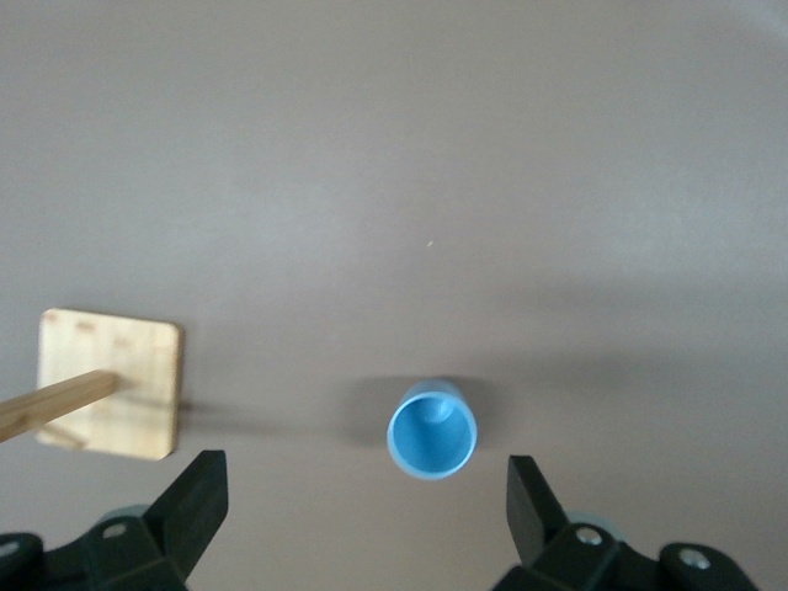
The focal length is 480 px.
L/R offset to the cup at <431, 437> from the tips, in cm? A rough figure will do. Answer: right: 5
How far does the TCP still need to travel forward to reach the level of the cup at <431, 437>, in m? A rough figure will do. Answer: 0.34
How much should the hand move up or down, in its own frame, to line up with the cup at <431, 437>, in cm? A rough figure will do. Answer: down: 11
